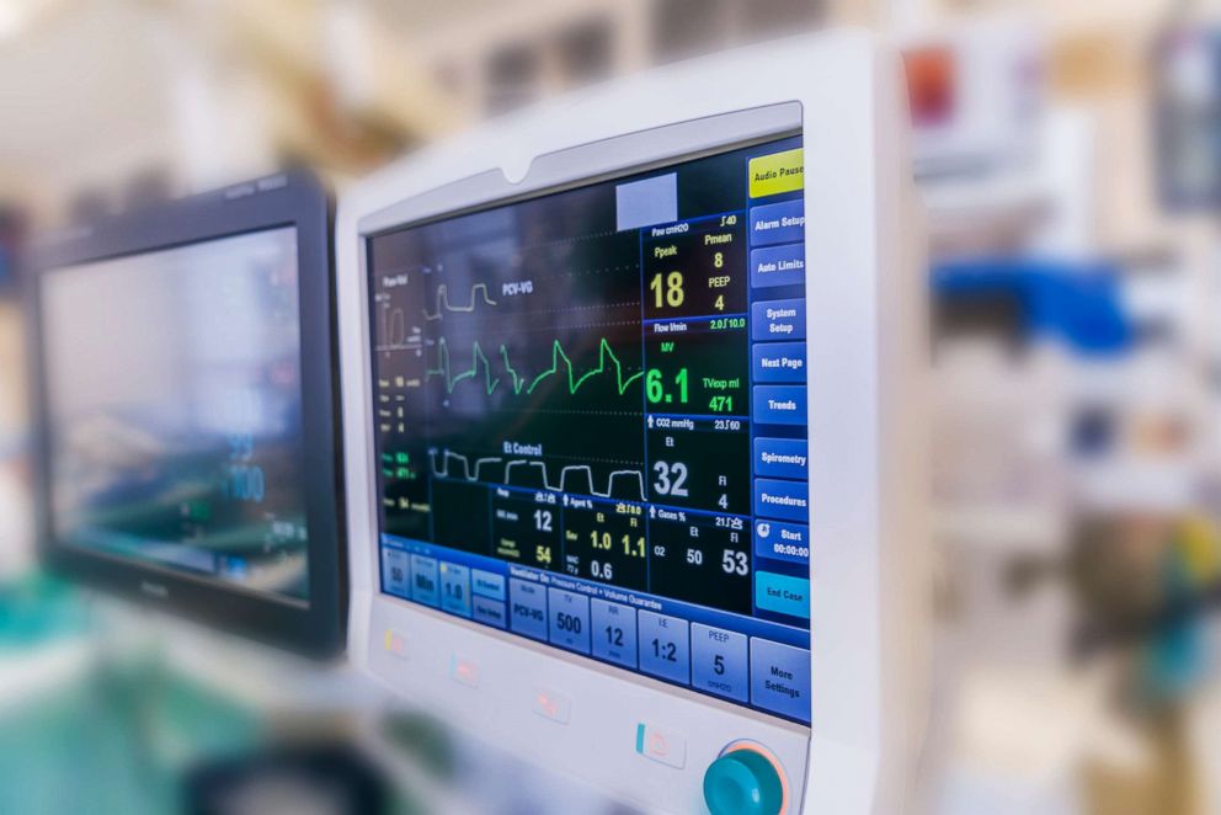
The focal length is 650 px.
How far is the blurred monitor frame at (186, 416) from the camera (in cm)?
49.8
